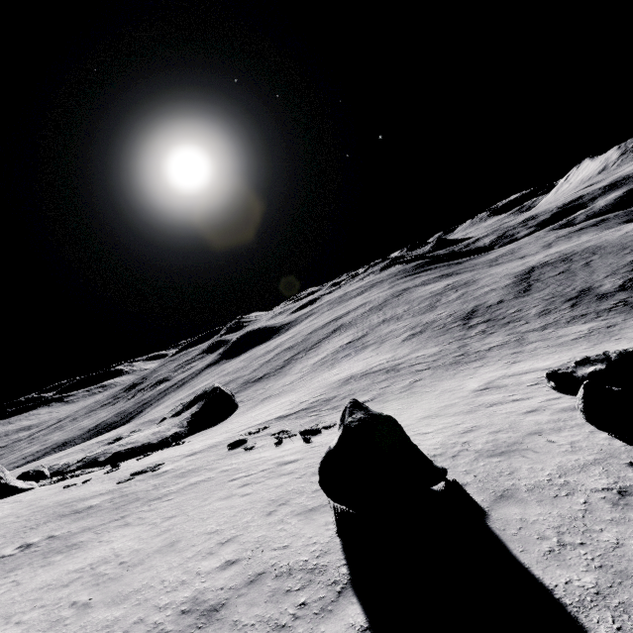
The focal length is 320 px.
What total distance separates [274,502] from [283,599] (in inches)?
160

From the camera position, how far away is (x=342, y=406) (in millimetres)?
23757

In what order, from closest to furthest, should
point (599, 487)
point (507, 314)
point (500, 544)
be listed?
point (500, 544), point (599, 487), point (507, 314)

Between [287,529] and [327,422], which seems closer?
[287,529]

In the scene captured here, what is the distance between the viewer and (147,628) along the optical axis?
20.9ft

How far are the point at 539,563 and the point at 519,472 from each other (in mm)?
3125

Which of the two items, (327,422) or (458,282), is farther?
(458,282)

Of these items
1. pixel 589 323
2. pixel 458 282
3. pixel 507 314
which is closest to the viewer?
pixel 589 323

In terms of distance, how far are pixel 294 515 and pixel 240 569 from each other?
6.60ft

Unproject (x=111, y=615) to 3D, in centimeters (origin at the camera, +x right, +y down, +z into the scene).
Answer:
(-459, 672, 707)

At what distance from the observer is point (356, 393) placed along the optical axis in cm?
2595

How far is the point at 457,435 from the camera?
11.8 m

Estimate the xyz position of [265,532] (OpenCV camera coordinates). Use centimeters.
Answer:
(-135, 582, 848)

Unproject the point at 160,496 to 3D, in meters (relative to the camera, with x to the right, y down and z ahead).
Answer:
(-6.97, 8.11, 14.16)

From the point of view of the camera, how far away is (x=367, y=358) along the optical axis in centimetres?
4193

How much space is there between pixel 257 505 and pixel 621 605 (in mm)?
8750

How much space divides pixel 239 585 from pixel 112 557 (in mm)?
5662

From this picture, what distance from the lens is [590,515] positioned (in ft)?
19.6

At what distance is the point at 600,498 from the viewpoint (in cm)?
632

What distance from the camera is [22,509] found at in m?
19.3

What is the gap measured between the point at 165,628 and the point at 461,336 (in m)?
34.5

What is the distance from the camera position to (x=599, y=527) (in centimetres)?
567

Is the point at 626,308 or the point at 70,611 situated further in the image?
the point at 626,308
